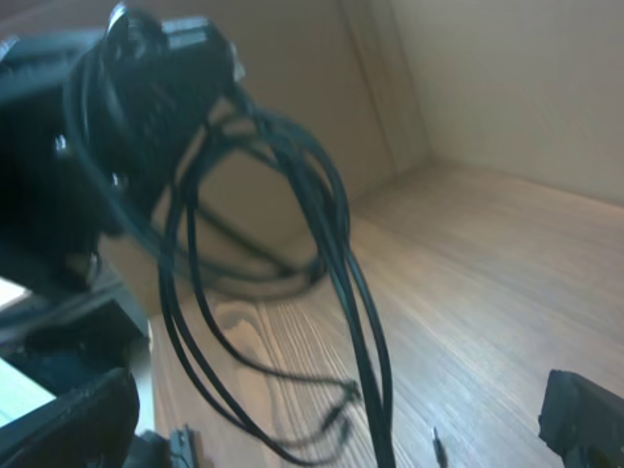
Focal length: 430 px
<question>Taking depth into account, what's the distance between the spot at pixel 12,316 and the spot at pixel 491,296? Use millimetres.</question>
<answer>Estimated: 2245 millimetres.</answer>
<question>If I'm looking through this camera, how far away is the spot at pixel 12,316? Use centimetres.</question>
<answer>Around 210.2 centimetres.</answer>
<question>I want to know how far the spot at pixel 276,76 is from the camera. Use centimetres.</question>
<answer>Around 92.0 centimetres.</answer>
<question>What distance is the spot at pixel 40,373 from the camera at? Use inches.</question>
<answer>I'd say 77.8 inches.</answer>
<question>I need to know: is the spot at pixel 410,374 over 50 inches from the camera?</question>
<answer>no</answer>
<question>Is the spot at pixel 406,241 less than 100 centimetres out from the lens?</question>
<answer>yes</answer>
